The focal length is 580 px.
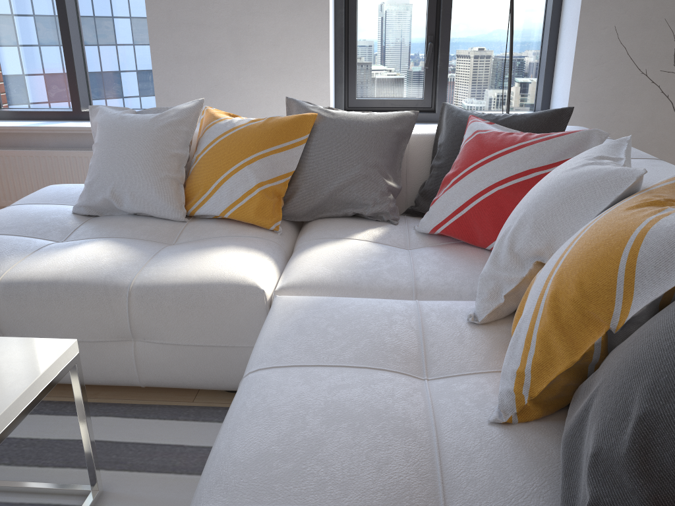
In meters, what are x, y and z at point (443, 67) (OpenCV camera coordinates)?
(0.63, -1.11, 3.48)

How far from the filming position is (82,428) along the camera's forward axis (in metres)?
1.39

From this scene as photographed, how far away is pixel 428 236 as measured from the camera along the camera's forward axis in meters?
2.08

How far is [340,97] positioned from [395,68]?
393 mm

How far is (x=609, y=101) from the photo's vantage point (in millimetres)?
3165

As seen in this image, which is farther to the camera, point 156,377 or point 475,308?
point 156,377

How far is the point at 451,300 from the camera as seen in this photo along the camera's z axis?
1655mm

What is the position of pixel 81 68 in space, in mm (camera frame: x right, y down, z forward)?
(-1628, -1175, 3715)

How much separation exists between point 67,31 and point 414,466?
358 cm

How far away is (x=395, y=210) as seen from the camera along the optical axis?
88.4 inches

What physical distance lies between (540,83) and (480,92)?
356mm

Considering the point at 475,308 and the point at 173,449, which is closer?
the point at 475,308

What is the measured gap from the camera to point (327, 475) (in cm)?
93

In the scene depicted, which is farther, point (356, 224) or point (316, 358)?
point (356, 224)

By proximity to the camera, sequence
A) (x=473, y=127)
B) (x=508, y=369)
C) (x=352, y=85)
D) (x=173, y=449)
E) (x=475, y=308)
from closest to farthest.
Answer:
(x=508, y=369) → (x=475, y=308) → (x=173, y=449) → (x=473, y=127) → (x=352, y=85)

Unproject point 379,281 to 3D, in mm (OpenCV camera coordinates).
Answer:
(122, 84, 1707)

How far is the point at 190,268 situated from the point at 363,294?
0.54m

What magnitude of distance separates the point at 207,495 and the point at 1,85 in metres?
3.83

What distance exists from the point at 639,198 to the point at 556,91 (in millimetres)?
2539

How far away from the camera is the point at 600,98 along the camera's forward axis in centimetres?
316

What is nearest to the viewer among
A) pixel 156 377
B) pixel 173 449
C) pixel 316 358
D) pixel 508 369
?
pixel 508 369

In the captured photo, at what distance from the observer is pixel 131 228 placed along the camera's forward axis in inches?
85.1

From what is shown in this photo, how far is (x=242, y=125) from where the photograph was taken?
2.25 m
